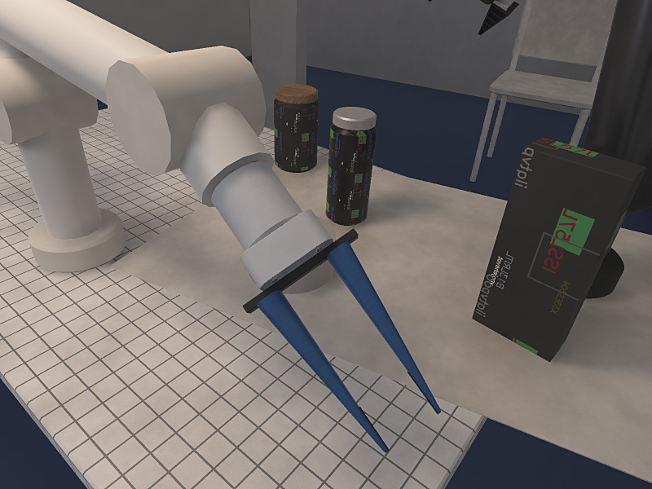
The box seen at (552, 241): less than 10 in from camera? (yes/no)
No
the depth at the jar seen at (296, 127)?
Around 28.9 in
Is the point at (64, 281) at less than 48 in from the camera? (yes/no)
Yes
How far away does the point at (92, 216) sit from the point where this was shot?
Around 21.0 in
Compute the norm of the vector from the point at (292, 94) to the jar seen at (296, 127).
Around 2.0 in
